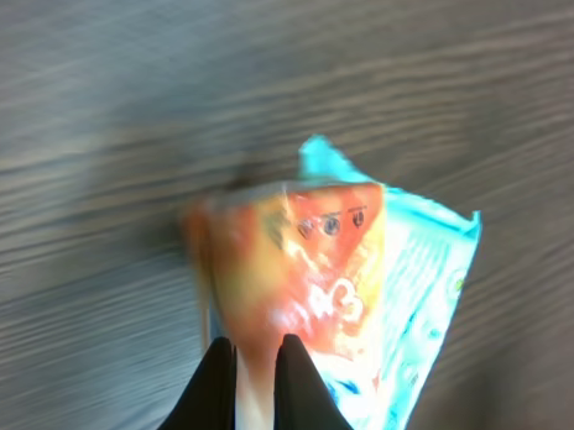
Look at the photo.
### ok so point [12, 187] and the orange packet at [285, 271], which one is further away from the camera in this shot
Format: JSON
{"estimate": "point [12, 187]"}

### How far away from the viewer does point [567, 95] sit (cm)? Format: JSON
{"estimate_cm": 29.4}

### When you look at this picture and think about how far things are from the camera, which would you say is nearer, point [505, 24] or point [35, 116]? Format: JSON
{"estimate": "point [35, 116]"}

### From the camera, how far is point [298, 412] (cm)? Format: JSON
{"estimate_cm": 6.2}

